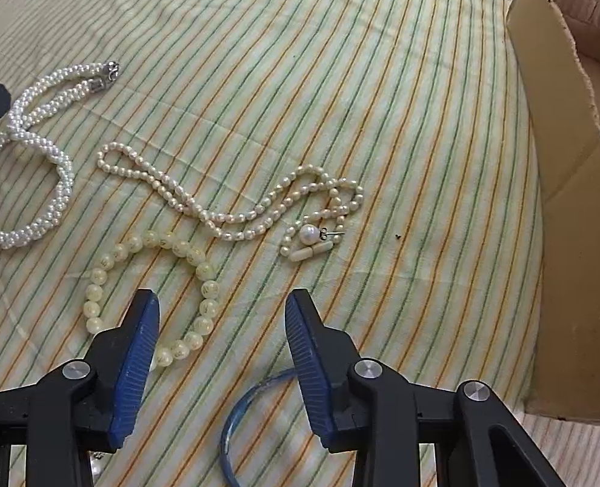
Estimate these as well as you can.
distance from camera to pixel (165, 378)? 0.14m
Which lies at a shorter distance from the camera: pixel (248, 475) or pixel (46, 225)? pixel (248, 475)
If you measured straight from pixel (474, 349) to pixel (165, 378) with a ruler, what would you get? 0.13m
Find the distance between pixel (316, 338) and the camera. 0.09m
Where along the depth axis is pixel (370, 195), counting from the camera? 0.16m
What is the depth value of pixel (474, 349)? 0.14m
